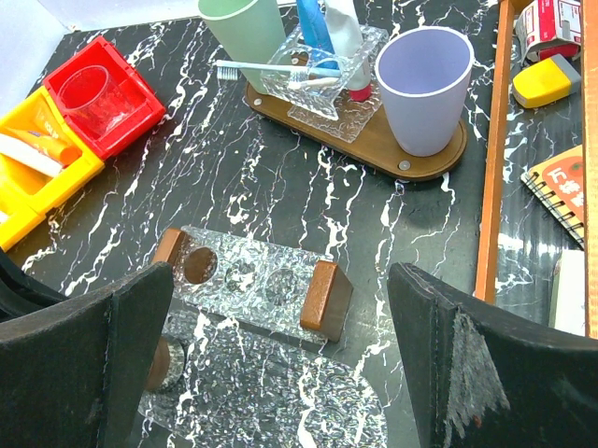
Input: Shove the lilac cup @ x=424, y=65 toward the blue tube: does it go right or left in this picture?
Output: left
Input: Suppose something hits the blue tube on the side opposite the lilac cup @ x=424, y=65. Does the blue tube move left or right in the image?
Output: right
